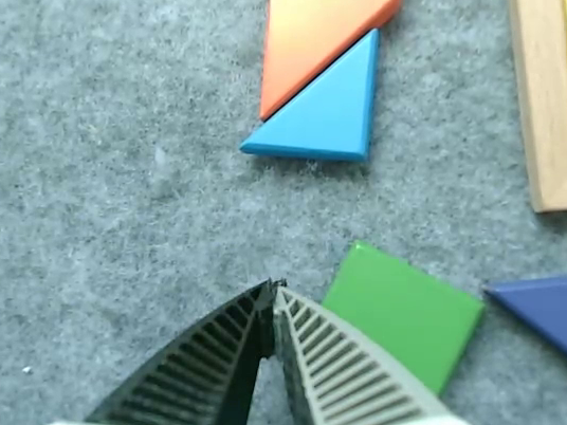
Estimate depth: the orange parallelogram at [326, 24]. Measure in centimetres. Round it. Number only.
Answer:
13
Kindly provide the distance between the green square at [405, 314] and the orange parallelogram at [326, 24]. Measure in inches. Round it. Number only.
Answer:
3
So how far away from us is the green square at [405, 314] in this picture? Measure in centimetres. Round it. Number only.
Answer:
12
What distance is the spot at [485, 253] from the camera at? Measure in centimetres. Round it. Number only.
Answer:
12
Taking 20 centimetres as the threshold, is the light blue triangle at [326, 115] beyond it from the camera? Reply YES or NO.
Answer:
NO.
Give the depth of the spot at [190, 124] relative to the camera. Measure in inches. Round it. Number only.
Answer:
6
